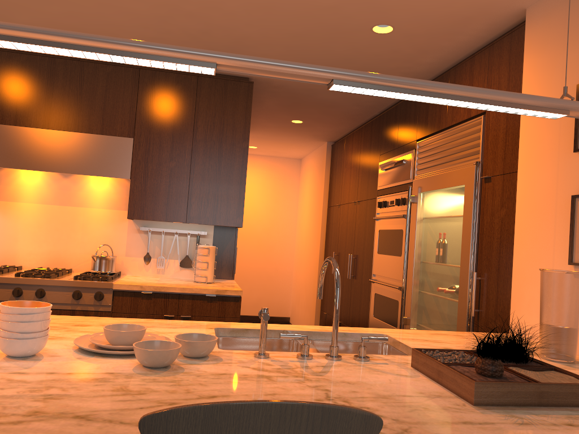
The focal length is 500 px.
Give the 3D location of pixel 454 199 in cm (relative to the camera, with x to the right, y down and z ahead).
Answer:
(107, -12, 326)

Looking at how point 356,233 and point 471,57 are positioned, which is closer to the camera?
point 471,57

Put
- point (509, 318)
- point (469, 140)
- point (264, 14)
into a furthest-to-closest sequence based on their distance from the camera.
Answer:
point (469, 140)
point (264, 14)
point (509, 318)

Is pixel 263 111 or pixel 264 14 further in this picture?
pixel 263 111

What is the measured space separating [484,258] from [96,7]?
2694mm

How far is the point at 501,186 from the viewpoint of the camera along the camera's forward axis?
2.76 m

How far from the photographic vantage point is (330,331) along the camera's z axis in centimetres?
221

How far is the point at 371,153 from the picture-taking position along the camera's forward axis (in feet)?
16.2

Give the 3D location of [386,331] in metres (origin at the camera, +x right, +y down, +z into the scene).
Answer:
(0.45, 0.53, 2.30)

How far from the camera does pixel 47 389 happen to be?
118 centimetres

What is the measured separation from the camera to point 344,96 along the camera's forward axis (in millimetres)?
4400

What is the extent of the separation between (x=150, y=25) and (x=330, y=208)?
357 cm

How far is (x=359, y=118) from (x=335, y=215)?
1349mm

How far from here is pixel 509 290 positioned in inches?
103

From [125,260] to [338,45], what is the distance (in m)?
2.37

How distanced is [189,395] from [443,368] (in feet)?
2.40

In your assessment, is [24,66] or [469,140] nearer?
[469,140]

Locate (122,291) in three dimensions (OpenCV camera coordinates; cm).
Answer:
(-116, 52, 348)

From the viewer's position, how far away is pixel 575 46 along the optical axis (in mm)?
2234

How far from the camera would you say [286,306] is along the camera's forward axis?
791cm

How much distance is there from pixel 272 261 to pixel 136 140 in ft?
14.2

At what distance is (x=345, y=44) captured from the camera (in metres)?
3.25

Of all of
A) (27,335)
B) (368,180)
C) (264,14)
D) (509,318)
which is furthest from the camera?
(368,180)
